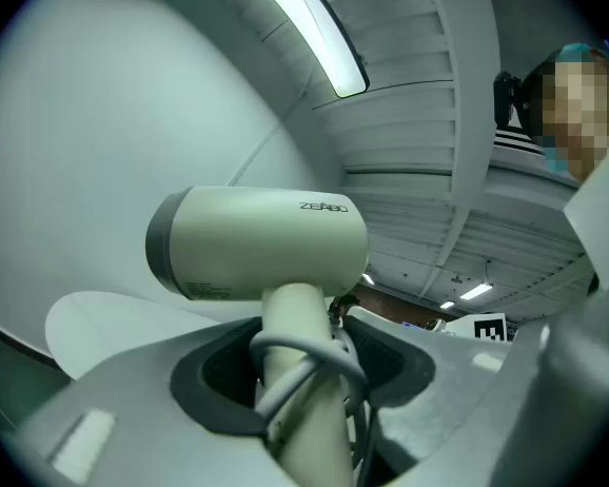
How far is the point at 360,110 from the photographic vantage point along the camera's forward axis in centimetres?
101.6

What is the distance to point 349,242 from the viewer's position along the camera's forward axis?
0.332ft

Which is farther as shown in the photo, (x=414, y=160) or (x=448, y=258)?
(x=448, y=258)

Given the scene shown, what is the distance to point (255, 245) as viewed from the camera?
9.2cm

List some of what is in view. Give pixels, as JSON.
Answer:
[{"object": "cord", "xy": [302, 345]}]

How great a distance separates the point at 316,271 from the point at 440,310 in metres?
6.48

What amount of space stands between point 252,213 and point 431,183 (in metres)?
1.78

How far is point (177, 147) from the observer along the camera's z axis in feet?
1.97

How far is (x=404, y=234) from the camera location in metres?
2.35

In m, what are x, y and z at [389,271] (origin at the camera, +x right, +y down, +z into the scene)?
(2.374, 0.794, 4.151)

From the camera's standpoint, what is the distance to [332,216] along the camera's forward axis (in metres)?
0.10

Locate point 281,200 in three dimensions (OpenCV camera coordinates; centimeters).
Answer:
(-1.5, -2.8, 10.0)

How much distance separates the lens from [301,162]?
124.4cm

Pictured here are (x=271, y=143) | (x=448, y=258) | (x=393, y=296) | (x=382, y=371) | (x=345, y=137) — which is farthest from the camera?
(x=393, y=296)

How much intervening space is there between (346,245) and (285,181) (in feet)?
3.87

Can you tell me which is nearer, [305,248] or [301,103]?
[305,248]

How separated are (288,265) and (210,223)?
5.4cm

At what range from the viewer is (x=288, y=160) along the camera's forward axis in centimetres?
113.6
